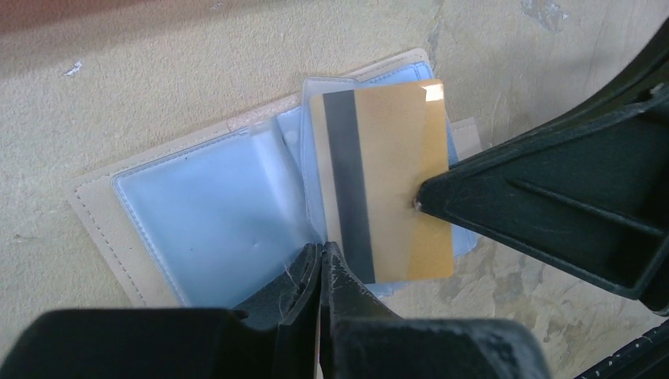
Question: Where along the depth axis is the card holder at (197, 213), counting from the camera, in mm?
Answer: 132 millimetres

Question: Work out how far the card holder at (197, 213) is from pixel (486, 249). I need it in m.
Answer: 0.155 metres

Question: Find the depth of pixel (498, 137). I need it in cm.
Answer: 19.0 centimetres

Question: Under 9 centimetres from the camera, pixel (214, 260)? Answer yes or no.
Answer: no

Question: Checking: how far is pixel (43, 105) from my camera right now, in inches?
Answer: 4.5 inches

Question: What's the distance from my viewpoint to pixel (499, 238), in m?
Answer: 0.132 metres

